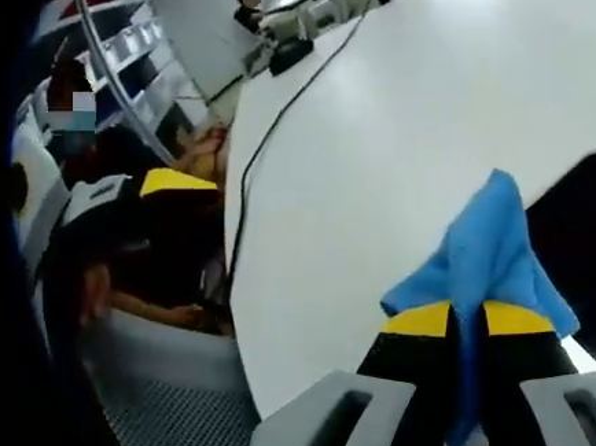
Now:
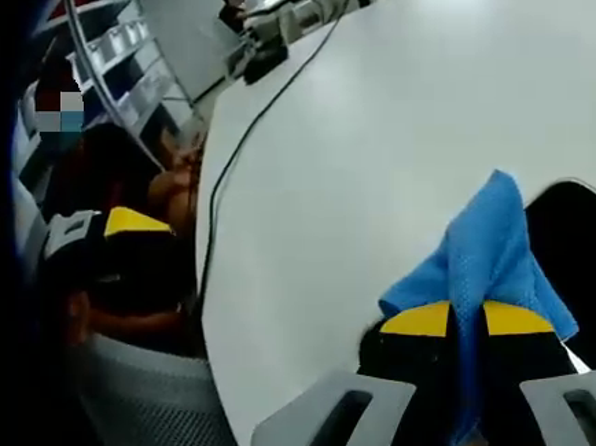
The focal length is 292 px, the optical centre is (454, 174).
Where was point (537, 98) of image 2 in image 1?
[559, 86]
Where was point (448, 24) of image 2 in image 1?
[469, 19]
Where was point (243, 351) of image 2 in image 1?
[272, 329]
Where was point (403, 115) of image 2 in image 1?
[432, 103]
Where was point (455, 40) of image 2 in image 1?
[477, 35]
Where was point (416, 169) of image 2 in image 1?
[449, 150]
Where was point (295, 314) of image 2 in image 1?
[329, 289]
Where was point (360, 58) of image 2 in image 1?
[385, 52]
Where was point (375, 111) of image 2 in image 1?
[405, 99]
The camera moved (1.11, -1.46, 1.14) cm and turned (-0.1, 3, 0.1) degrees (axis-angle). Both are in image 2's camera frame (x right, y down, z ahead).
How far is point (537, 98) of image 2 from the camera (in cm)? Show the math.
In image 1: (559, 86)
Lens distortion: too large to triangulate
Depth ≈ 22.9 cm
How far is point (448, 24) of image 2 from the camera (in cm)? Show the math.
In image 1: (469, 19)
Lens distortion: too large to triangulate
Depth ≈ 37.1 cm
